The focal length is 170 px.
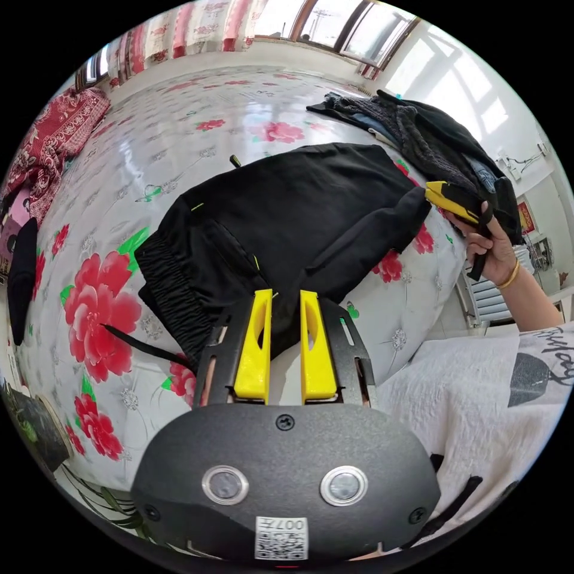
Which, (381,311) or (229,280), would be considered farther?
(381,311)

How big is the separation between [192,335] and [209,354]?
0.303 feet

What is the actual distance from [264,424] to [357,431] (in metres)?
0.031

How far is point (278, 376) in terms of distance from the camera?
0.177m

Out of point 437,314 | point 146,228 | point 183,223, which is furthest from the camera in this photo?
point 437,314

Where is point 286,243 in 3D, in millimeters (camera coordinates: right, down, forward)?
(-6, -59, 202)

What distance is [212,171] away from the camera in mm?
230

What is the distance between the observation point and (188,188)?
0.696ft

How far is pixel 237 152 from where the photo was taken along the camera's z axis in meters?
0.253

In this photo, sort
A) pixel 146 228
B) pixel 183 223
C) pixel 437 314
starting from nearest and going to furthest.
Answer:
pixel 183 223 → pixel 146 228 → pixel 437 314

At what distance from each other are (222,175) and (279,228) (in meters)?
0.105

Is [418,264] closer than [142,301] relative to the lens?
No

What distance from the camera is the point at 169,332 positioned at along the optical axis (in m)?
0.162

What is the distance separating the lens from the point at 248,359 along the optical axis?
72 mm

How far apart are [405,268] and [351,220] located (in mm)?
135

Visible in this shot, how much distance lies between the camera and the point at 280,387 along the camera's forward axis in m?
0.174

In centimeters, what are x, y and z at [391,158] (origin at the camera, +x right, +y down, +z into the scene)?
(33.3, -44.3, 38.8)

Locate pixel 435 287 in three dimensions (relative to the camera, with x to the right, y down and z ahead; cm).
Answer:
(30.4, -0.9, 27.3)

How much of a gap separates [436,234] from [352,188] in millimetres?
291

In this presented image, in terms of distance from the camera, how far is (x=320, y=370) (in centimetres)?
6.9

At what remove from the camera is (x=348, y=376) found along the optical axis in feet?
0.214

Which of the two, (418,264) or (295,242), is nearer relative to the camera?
(295,242)

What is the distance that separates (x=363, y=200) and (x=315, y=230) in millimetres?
130
